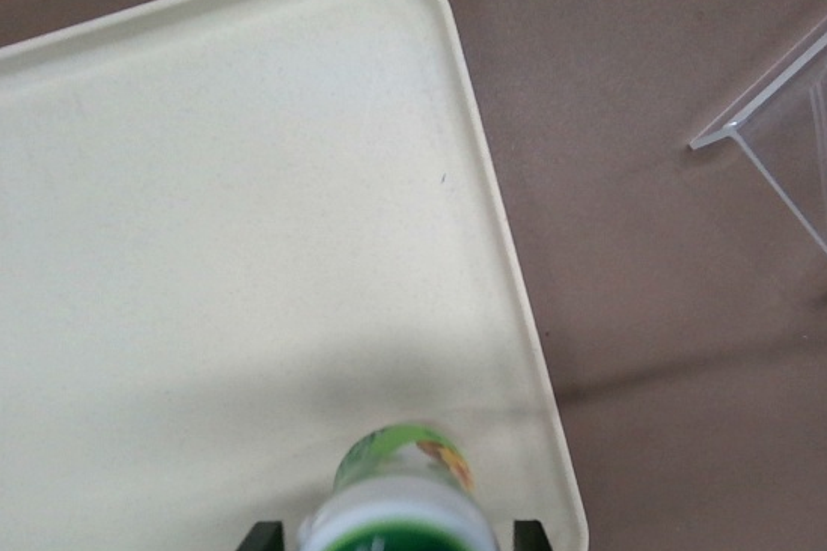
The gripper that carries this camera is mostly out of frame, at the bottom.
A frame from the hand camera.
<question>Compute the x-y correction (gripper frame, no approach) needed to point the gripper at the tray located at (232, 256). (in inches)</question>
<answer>left by 2.9 / up by 3.0</answer>
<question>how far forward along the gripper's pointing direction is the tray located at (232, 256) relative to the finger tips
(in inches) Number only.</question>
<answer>3.4</answer>
